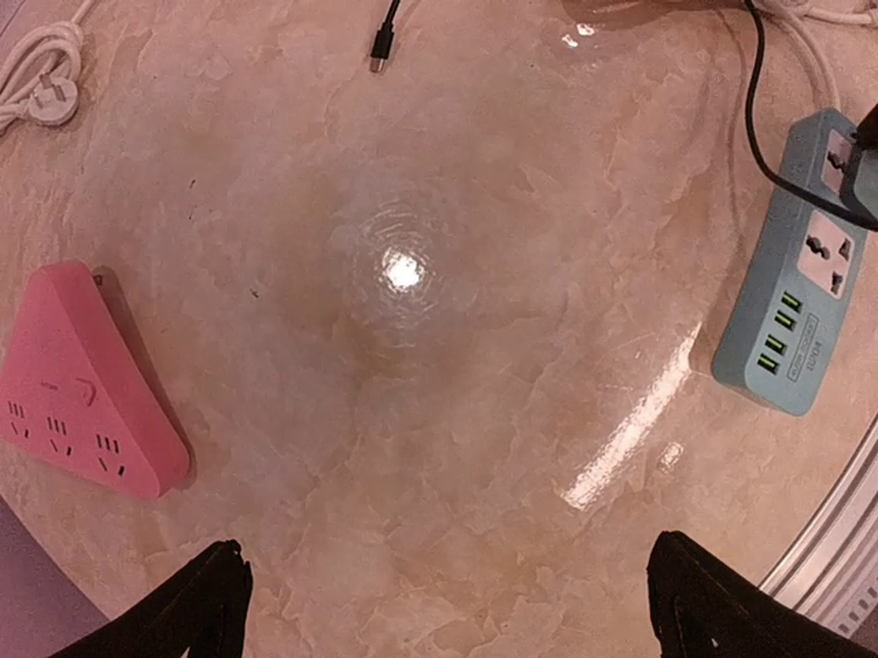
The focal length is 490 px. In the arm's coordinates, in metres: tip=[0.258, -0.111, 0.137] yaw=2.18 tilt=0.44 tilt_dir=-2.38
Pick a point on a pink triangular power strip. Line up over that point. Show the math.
Pink triangular power strip: at (80, 407)
Where the gripper would land: (465, 431)
Error right in the image: about -0.194 m
Error up in the image: about 0.012 m
Image right, in the arm's axes = (cos(yaw), sin(yaw)) = (cos(2.18), sin(2.18)) = (-0.572, 0.820)
Image up, in the arm's axes = (-sin(yaw), cos(yaw)) = (-0.820, -0.572)
Move = error right * image right + error up * image up = -0.194 * (-0.572, 0.820) + 0.012 * (-0.820, -0.572) = (0.101, -0.166) m
New position = tip + move = (0.258, -0.111) + (0.101, -0.166) = (0.359, -0.277) m
Distance to move = sqrt(0.101^2 + (-0.166)^2) = 0.194 m
Already lined up (within 0.02 m)? 0.194 >= 0.02, so no
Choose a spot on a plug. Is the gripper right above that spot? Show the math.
Plug: at (52, 103)
Where the gripper would land: (465, 431)
Error right in the image: about -0.247 m
Error up in the image: about 0.194 m
Image right, in the arm's axes = (cos(yaw), sin(yaw)) = (cos(2.18), sin(2.18)) = (-0.572, 0.820)
Image up, in the arm's axes = (-sin(yaw), cos(yaw)) = (-0.820, -0.572)
Move = error right * image right + error up * image up = -0.247 * (-0.572, 0.820) + 0.194 * (-0.820, -0.572) = (-0.018, -0.314) m
New position = tip + move = (0.258, -0.111) + (-0.018, -0.314) = (0.240, -0.425) m
Distance to move = sqrt((-0.018)^2 + (-0.314)^2) = 0.315 m
Lined up (within 0.02 m)? 0.315 >= 0.02, so no
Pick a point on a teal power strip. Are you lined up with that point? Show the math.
Teal power strip: at (778, 342)
Where the gripper would land: (465, 431)
Error right in the image: about 0.145 m
Error up in the image: about 0.039 m
Image right, in the arm's axes = (cos(yaw), sin(yaw)) = (cos(2.18), sin(2.18)) = (-0.572, 0.820)
Image up, in the arm's axes = (-sin(yaw), cos(yaw)) = (-0.820, -0.572)
Move = error right * image right + error up * image up = 0.145 * (-0.572, 0.820) + 0.039 * (-0.820, -0.572) = (-0.115, 0.097) m
New position = tip + move = (0.258, -0.111) + (-0.115, 0.097) = (0.143, -0.014) m
Distance to move = sqrt((-0.115)^2 + 0.097^2) = 0.150 m
Lined up (within 0.02 m)? 0.150 >= 0.02, so no
